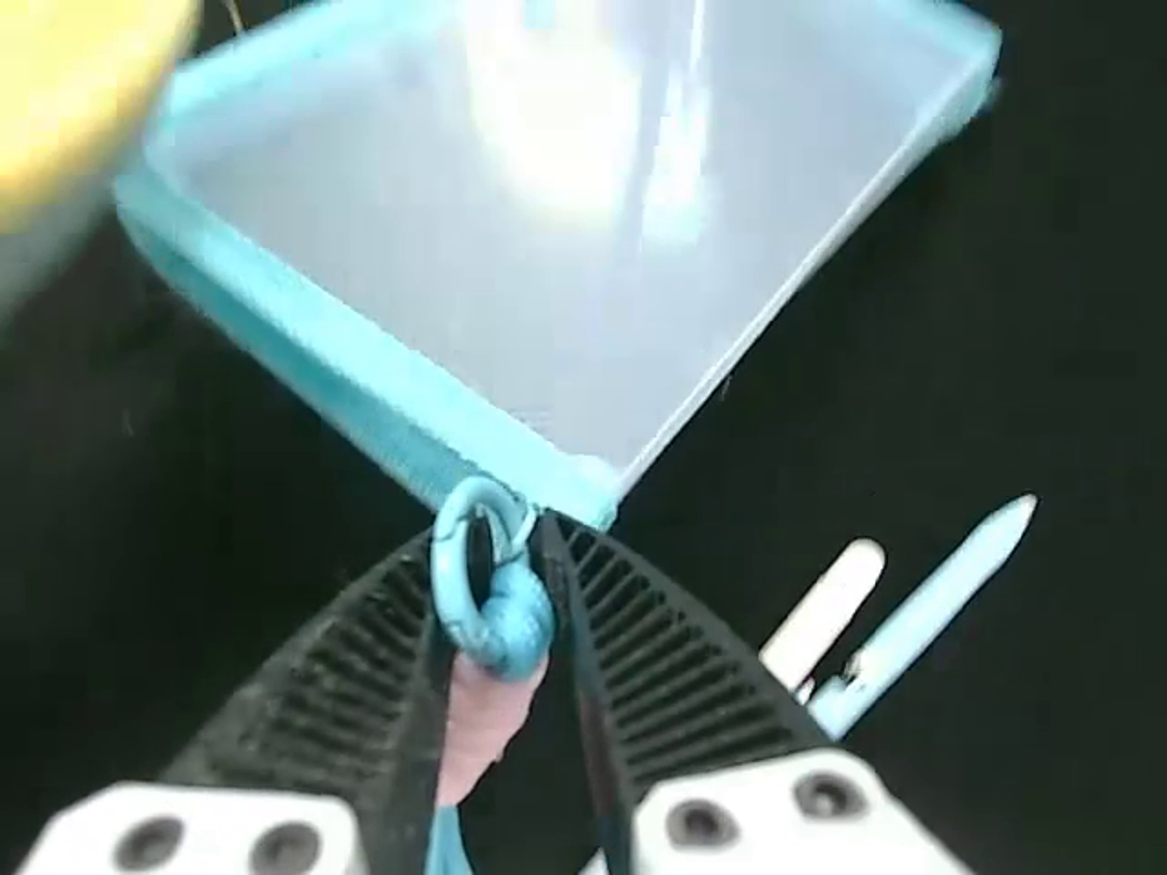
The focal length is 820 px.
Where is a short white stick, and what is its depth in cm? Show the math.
Location: (821, 611)
Edges: (805, 595), (845, 626)
Span in the image = √((845 − 805)² + (626 − 595)²) = 51 px
Physical span ≈ 1.4 cm
Distance from the camera = focal length × physical span ÷ span in the image = 820 × 1.4 ÷ 51 = 22.5 cm
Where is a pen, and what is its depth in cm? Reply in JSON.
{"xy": [939, 591], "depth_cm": 23.9}
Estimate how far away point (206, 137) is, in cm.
23.8
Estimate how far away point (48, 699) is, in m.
0.195
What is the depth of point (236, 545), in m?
0.211
